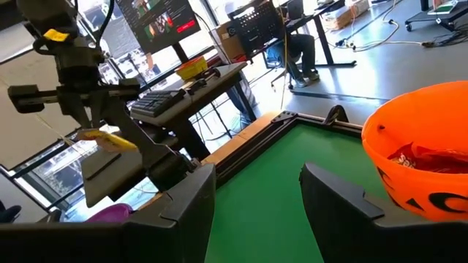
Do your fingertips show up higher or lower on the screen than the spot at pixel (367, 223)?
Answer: Higher
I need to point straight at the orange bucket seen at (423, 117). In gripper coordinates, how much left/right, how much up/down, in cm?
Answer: 25.4 centimetres right, then 4.3 centimetres down
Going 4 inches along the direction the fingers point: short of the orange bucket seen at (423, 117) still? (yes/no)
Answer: Yes
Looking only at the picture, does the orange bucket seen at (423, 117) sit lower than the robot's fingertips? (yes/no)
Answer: No
